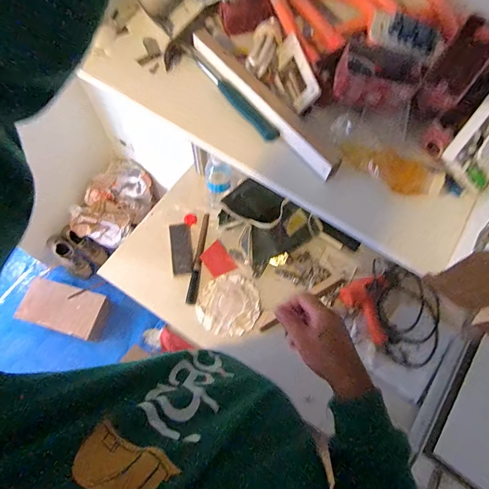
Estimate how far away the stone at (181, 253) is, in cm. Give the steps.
Opposite edges: (179, 223), (183, 275)
Physical size ≈ 16.7 cm
Size in pixels = √((183 - 179)² + (275 - 223)²) = 52 px
Focal length ≈ 340 px
Distance = focal length × physical size / size in pixels = 340 × 16.7 / 52 = 109.2 cm
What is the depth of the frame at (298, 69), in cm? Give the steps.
Opposite edges: (279, 46), (308, 108)
Physical size ≈ 10.4 cm
Size in pixels = √((308 - 279)² + (108 - 46)²) = 68 px
Distance = focal length × physical size / size in pixels = 340 × 10.4 / 68 = 52.0 cm
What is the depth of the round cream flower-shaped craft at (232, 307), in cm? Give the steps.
Opposite edges: (234, 270), (233, 337)
Physical size ≈ 20.3 cm
Size in pixels = √((234 - 233)² + (337 - 270)²) = 67 px
Distance = focal length × physical size / size in pixels = 340 × 20.3 / 67 = 103.0 cm
